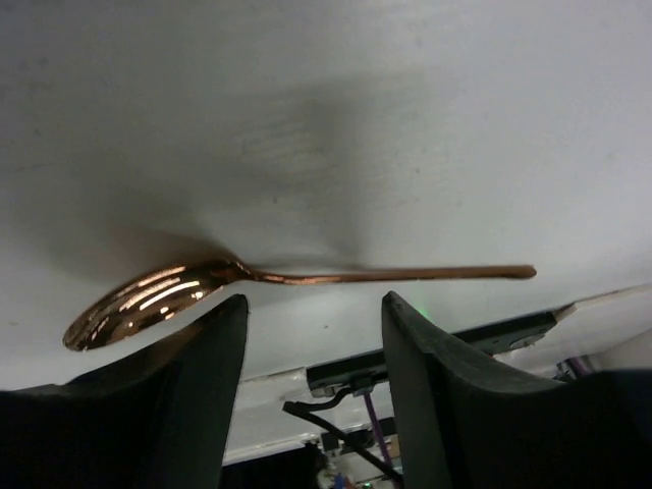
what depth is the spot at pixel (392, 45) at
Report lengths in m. Around 0.087 metres.
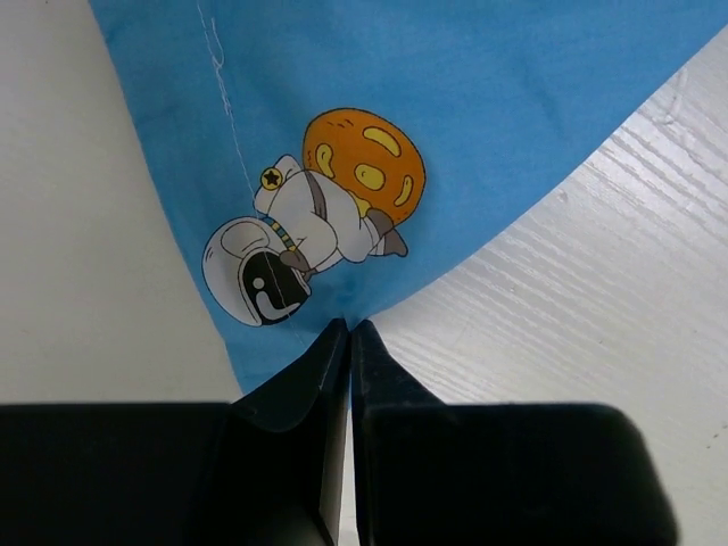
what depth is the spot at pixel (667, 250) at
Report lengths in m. Around 0.137 metres.
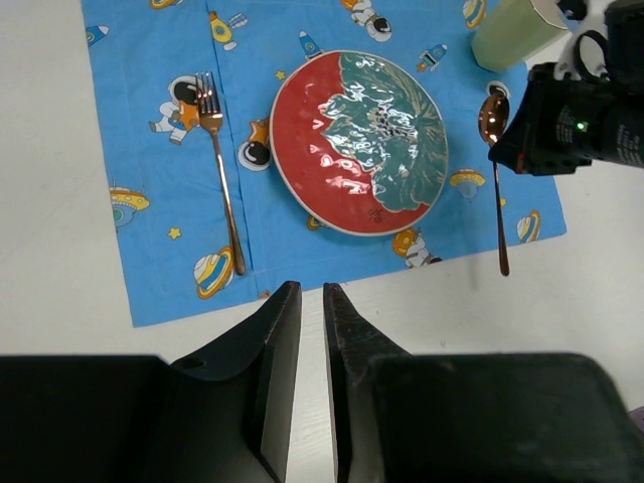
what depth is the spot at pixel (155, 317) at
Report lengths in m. Around 0.378 metres.
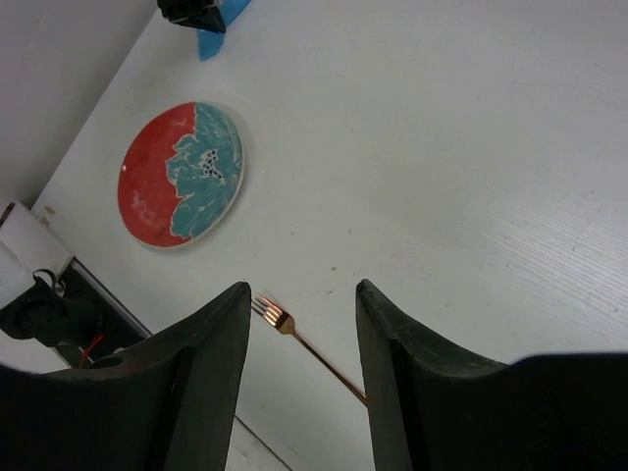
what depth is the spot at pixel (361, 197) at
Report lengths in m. Around 0.453 metres.
